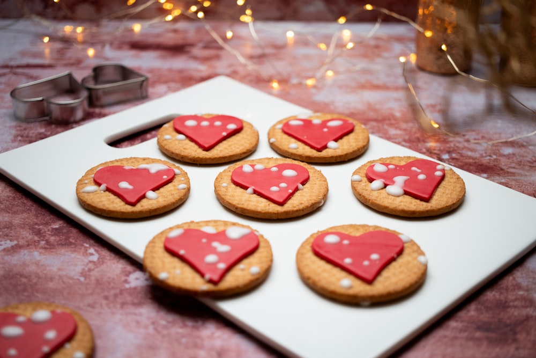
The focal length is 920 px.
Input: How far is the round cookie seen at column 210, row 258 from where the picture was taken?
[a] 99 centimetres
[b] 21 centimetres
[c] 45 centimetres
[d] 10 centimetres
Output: [c]
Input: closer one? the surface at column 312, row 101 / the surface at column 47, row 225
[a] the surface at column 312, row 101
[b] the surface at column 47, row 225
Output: [b]
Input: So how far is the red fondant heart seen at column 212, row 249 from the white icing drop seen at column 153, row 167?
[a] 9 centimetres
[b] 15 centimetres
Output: [a]
